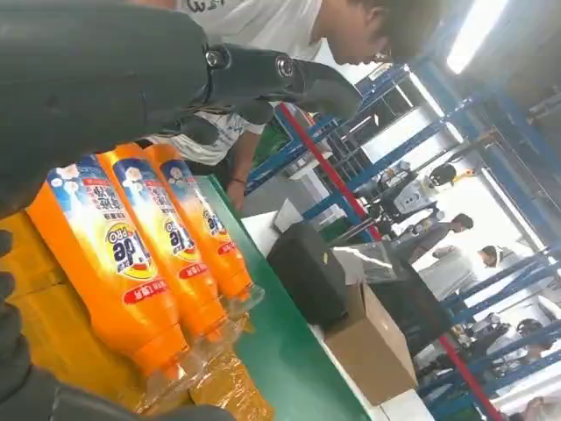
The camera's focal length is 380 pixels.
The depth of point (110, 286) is 0.346 metres.
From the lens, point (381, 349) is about 0.848 metres away.
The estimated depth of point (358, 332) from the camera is 0.850 metres.
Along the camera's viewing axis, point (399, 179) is 3.251 metres out.
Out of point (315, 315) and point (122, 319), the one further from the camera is point (315, 315).
